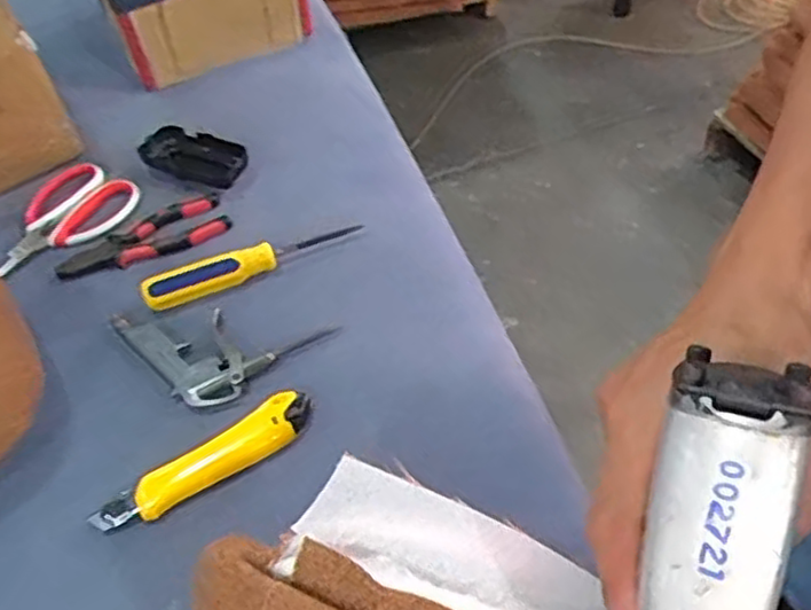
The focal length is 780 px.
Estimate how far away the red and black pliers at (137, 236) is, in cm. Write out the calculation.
Opposite edges: (58, 278), (220, 197)
True size across the line of sight ~ 16.7 cm
Size in the image = sqrt((220 - 58)**2 + (278 - 197)**2) = 181 px
Depth = focal length * true size / size in the image = 780 * 16.7 / 181 = 72.0 cm
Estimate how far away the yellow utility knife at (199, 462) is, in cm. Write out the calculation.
Opposite edges: (102, 532), (310, 400)
True size across the line of sight ~ 17.8 cm
Size in the image = sqrt((310 - 102)**2 + (532 - 400)**2) = 246 px
Depth = focal length * true size / size in the image = 780 * 17.8 / 246 = 56.4 cm
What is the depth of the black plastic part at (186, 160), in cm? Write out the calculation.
Opposite edges: (140, 144), (243, 170)
True size across the line of sight ~ 10.7 cm
Size in the image = sqrt((243 - 140)**2 + (170 - 144)**2) = 106 px
Depth = focal length * true size / size in the image = 780 * 10.7 / 106 = 78.7 cm
